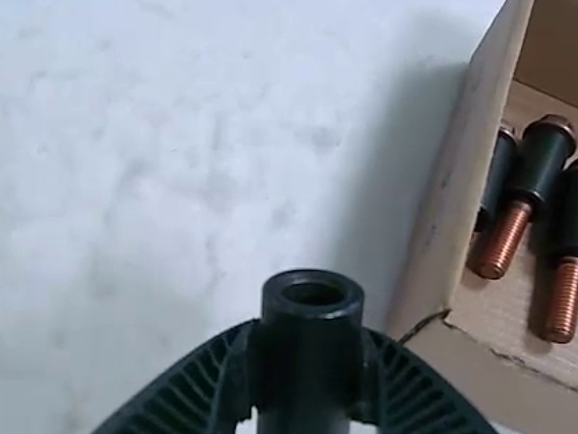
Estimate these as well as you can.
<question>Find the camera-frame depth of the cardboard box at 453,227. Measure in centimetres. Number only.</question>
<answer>17</answer>
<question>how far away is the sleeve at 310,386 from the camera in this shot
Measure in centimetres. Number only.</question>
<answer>12</answer>
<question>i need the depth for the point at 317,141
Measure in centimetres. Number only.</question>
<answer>23</answer>
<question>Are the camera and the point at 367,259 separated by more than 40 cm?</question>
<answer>no</answer>
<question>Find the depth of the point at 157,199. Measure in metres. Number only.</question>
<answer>0.21</answer>
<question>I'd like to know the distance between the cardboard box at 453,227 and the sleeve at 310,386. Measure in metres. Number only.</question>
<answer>0.07</answer>
